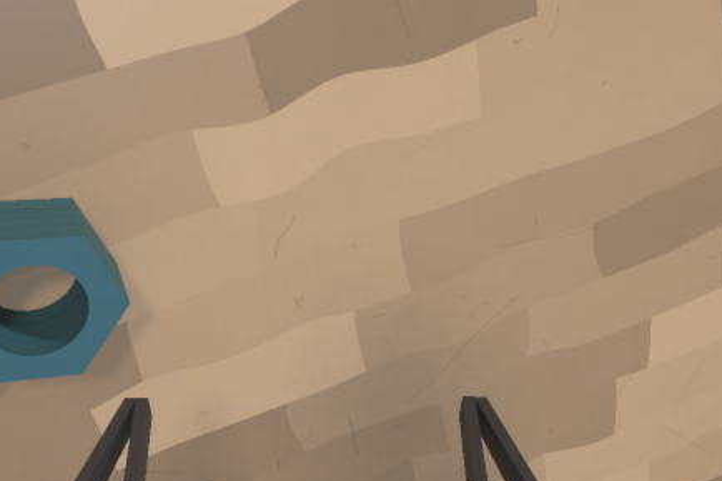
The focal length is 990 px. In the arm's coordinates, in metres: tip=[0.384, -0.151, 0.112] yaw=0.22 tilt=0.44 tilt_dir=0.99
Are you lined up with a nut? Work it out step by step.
Nut: at (30, 332)
Where the gripper would land: (218, 238)
Gap right in the picture ≈ -0.034 m
Gap up in the picture ≈ -0.008 m
Picture right, in the arm's axes = (cos(yaw), sin(yaw)) = (cos(0.22), sin(0.22)) = (0.976, 0.218)
Picture up, in the arm's axes = (-sin(yaw), cos(yaw)) = (-0.218, 0.976)
Move = gap right × picture right + gap up × picture up = -0.034 × (0.976, 0.218) + (-0.008) × (-0.218, 0.976) = (-0.031, -0.015) m
Target = tip + move = (0.384, -0.151) + (-0.031, -0.015) = (0.353, -0.166) m
Length of the move = √((-0.031)² + (-0.015)²) = 0.034 m
Lined up (within 0.02 m)? 0.034 ≥ 0.02, so no
